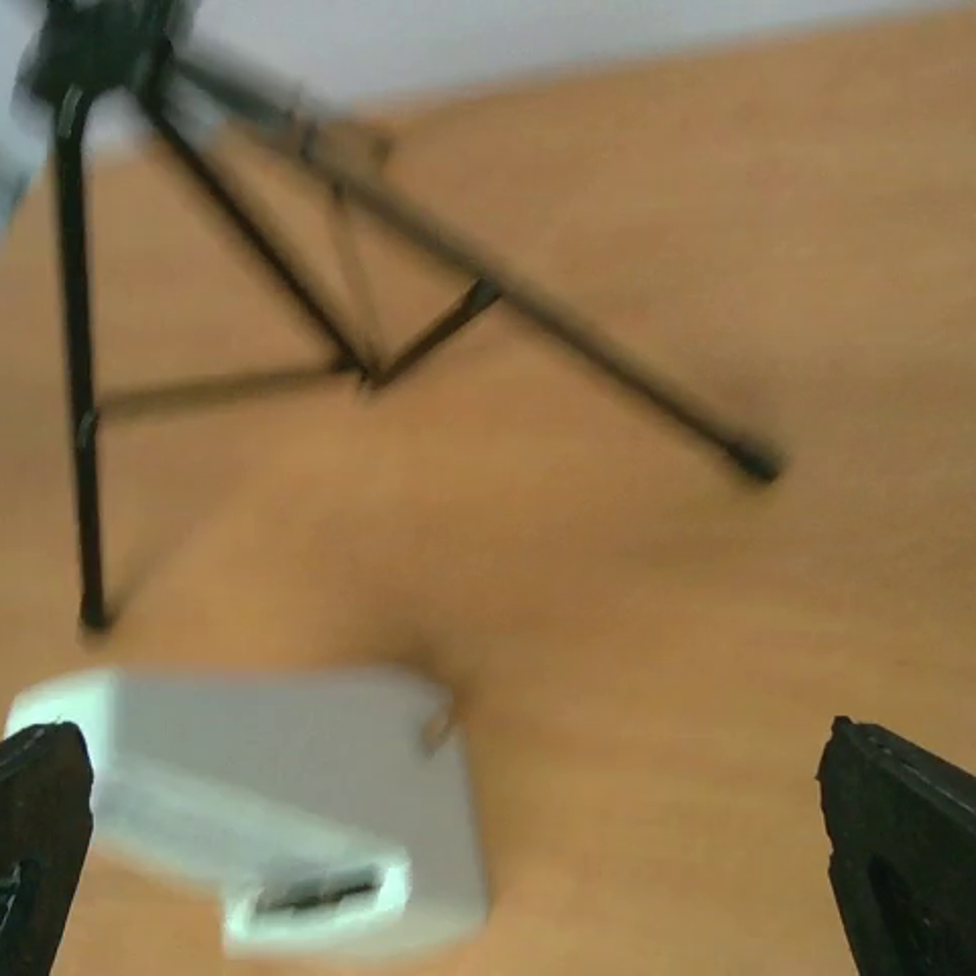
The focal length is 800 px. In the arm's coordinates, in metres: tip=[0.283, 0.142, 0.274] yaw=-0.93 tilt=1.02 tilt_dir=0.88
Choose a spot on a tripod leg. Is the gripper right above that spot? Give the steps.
Tripod leg: at (72, 120)
Going straight down, the gripper lands at: (698, 891)
Error right in the picture ≈ -0.152 m
Error up in the picture ≈ 0.231 m
Picture right, in the arm's axes = (cos(yaw), sin(yaw)) = (cos(-0.93), sin(-0.93)) = (0.598, -0.802)
Picture up, in the arm's axes = (-sin(yaw), cos(yaw)) = (0.802, 0.598)
Move = error right * picture right + error up * picture up = -0.152 * (0.598, -0.802) + 0.231 * (0.802, 0.598) = (0.094, 0.260) m
Goal = tip + move = (0.283, 0.142) + (0.094, 0.260) = (0.377, 0.402) m
Distance to move = sqrt(0.094^2 + 0.260^2) = 0.276 m
Lined up (within 0.02 m)? 0.276 >= 0.02, so no
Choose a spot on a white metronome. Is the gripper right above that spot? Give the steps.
White metronome: at (287, 794)
Going straight down, the gripper lands at: (698, 891)
Error right in the picture ≈ -0.108 m
Error up in the picture ≈ 0.023 m
Picture right, in the arm's axes = (cos(yaw), sin(yaw)) = (cos(-0.93), sin(-0.93)) = (0.598, -0.802)
Picture up, in the arm's axes = (-sin(yaw), cos(yaw)) = (0.802, 0.598)
Move = error right * picture right + error up * picture up = -0.108 * (0.598, -0.802) + 0.023 * (0.802, 0.598) = (-0.046, 0.100) m
Goal = tip + move = (0.283, 0.142) + (-0.046, 0.100) = (0.237, 0.242) m
Distance to move = sqrt((-0.046)^2 + 0.100^2) = 0.110 m
Lined up (within 0.02 m)? 0.110 >= 0.02, so no
